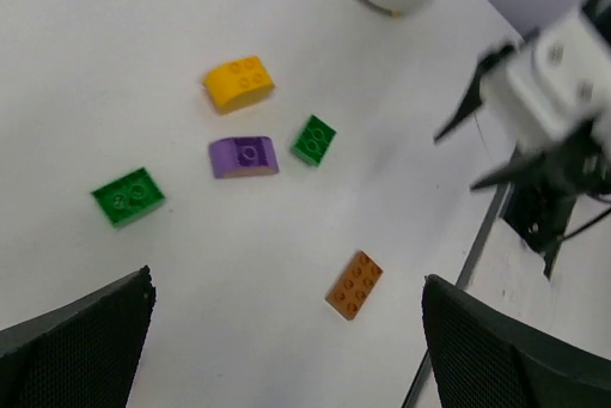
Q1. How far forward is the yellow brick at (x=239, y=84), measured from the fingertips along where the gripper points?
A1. 28.5 cm.

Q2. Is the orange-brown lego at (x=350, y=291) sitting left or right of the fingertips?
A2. Right.

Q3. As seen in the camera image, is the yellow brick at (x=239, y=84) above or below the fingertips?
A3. Above.

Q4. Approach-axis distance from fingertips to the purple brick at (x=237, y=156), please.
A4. 23.1 cm.

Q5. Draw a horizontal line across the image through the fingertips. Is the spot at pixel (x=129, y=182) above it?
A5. Yes.

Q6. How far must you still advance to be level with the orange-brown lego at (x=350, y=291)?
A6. 15.6 cm.

